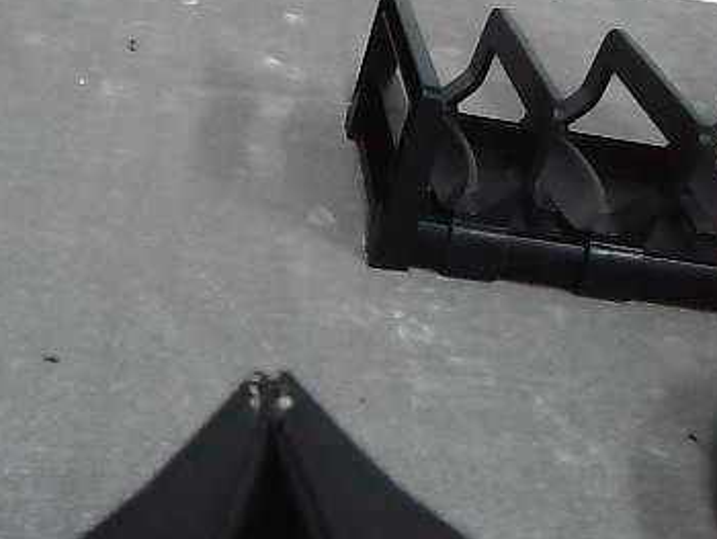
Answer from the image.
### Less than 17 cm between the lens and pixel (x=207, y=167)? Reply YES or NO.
NO

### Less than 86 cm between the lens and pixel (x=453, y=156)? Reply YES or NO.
YES

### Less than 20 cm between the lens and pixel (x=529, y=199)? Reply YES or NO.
NO

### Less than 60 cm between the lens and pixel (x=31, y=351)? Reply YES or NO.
YES

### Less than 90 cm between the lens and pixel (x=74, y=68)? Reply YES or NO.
YES

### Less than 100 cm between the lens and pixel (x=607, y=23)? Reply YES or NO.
YES

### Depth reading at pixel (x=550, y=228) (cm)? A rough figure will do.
40 cm

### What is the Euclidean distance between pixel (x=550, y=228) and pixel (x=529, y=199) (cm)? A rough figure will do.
3 cm

